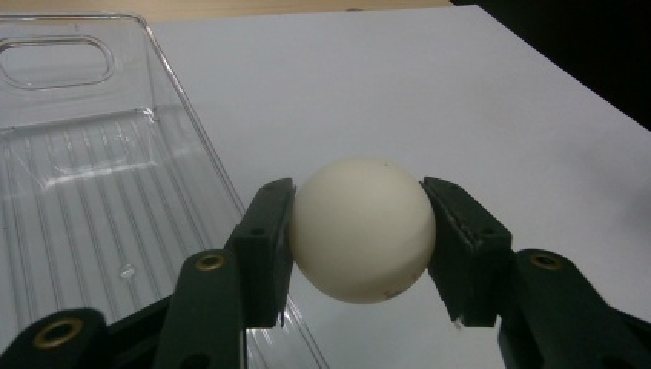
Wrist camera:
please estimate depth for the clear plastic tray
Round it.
About 8 inches.
